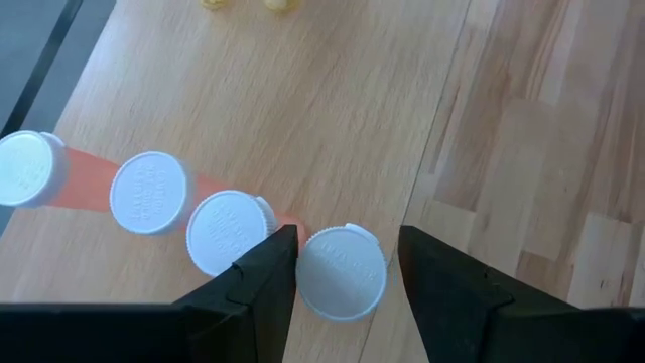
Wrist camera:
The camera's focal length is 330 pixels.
Question: If this picture were rotated 90 degrees clockwise, which of the bottle at (52, 175) or the white cap at (341, 268) would be further left?
Answer: the white cap

Question: Dragging the mouse pointer from the white cap at (341, 268) to the bottle at (52, 175) in this image, which way would it move, left or right?
Answer: left

Question: Hauling the white cap at (341, 268) over to the bottle at (52, 175), which side of the white cap at (341, 268) is the leading side, right or left?
Answer: left

